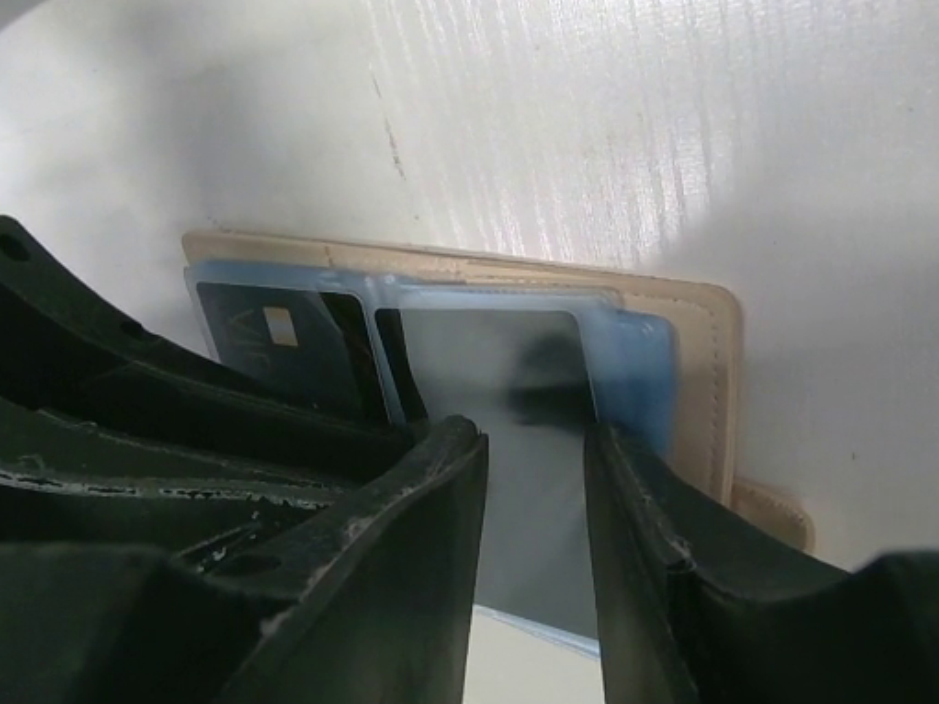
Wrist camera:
Q1. Relative to my fingertips, how far to the side is the dark VIP card near (302, 340) in centimeters? Answer in JSON. Positive means right.
A1. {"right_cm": -6.3}

Q2. Robot self-check: advance 8 cm in gripper direction; still short of the dark VIP card near (302, 340)? Answer in JSON.
A2. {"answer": false}

